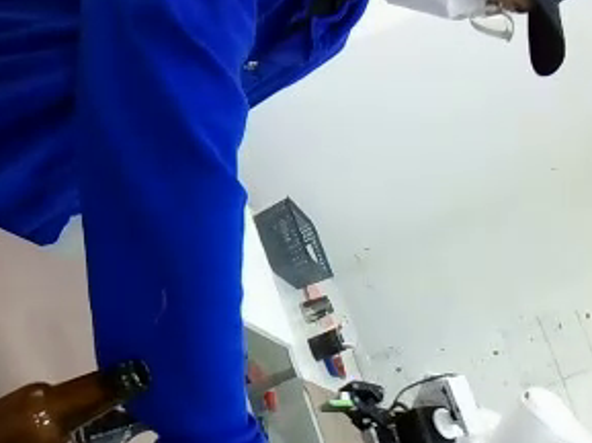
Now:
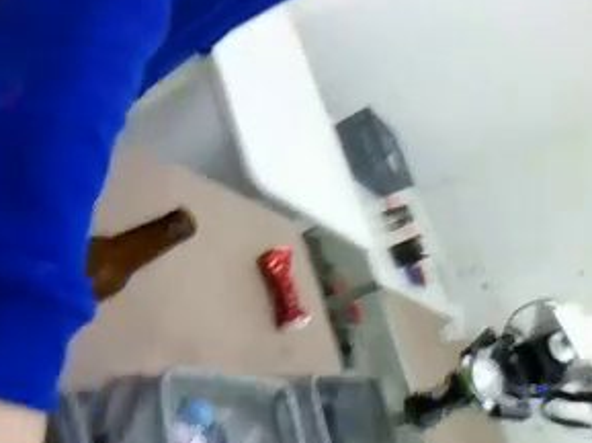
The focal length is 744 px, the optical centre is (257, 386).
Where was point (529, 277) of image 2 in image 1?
[445, 358]
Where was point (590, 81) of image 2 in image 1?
[505, 161]
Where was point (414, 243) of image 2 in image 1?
[334, 334]
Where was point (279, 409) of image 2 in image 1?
out of view
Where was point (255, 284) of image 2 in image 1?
hidden
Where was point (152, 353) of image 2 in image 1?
out of view
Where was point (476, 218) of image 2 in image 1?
[389, 301]
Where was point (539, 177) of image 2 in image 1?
[452, 258]
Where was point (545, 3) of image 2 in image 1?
[464, 85]
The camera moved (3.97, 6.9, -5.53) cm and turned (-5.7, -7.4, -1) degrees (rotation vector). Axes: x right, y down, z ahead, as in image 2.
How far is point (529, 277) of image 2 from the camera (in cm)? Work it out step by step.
Same point in image 1: (445, 358)
Lens distortion: too large to triangulate
Depth by eye ≈ 345.5 cm
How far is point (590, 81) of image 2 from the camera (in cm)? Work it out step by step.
Same point in image 1: (505, 161)
Lens distortion: too large to triangulate
Depth by eye ≈ 292.3 cm
